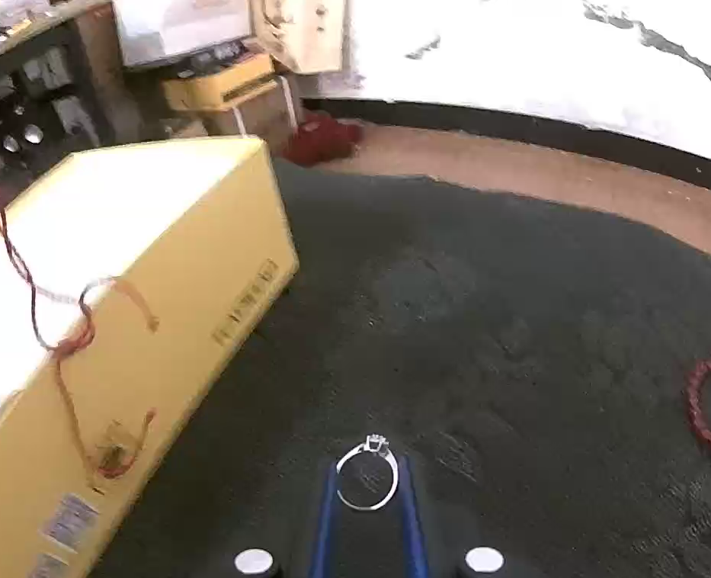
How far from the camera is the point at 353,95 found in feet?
5.46

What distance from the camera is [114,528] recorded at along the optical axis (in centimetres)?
21.0

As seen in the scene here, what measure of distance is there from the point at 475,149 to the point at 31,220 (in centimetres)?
135.3

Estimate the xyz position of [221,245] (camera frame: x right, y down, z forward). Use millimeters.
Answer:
(-80, -28, 272)

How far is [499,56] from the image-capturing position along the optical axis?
130.9 centimetres

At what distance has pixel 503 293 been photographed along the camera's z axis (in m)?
0.31

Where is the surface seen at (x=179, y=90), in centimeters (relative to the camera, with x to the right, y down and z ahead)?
(-54.2, -63.3, 128.9)

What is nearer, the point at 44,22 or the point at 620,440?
the point at 620,440

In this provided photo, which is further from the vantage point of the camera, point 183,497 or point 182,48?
point 182,48

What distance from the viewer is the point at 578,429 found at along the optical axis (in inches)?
8.71

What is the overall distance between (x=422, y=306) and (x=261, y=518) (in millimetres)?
169

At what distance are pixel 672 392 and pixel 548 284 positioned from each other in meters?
0.12

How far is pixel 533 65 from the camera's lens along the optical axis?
1272mm

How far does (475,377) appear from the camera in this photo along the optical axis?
0.848ft

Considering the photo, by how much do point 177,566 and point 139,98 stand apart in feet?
4.90

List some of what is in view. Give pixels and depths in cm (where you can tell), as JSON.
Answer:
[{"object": "dark cloth", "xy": [519, 331], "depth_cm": 27.9}, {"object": "red cord", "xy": [62, 331]}, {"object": "box", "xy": [184, 316], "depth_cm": 25.1}, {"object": "silver ring", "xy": [366, 481]}]

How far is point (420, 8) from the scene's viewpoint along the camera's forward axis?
1320 mm

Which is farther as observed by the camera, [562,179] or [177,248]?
[562,179]
